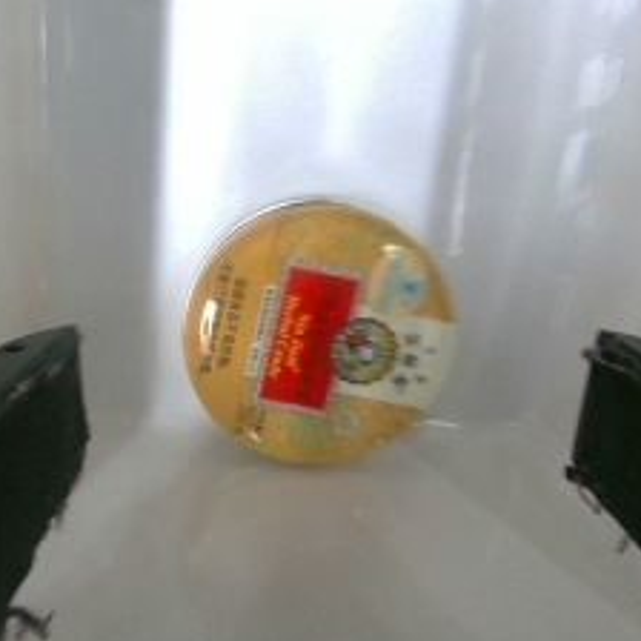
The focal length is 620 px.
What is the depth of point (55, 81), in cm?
16.7
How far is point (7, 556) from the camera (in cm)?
7.4
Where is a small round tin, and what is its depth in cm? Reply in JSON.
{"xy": [319, 333], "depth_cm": 18.6}
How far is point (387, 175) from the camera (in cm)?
17.6
